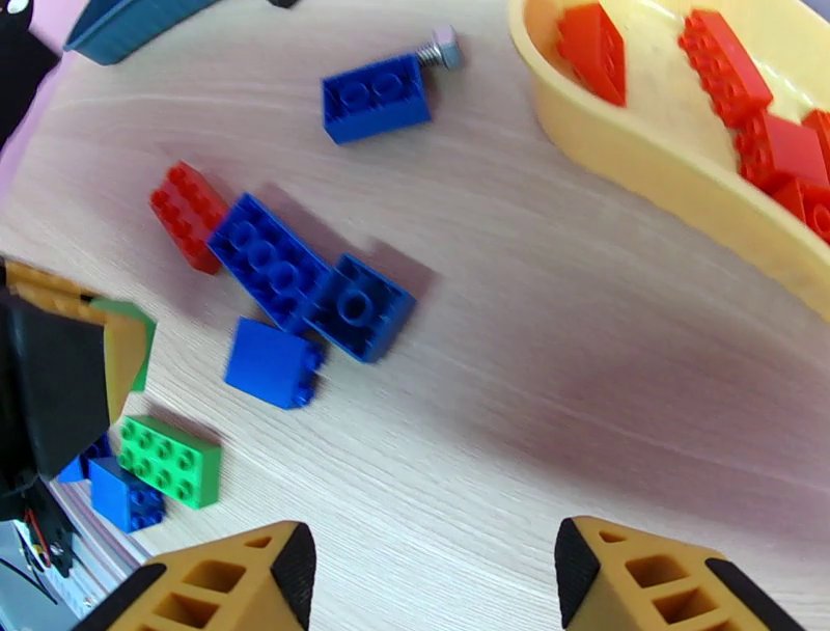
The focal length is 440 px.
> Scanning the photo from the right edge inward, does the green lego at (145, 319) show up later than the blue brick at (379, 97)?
yes
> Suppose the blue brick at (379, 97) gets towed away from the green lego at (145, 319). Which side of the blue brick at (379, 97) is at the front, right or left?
right
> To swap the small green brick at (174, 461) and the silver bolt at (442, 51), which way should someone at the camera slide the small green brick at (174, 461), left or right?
right
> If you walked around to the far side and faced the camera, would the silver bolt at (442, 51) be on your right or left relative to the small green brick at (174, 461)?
left
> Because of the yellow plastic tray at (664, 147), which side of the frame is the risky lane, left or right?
right
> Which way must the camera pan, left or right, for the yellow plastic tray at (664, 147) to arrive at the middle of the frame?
right
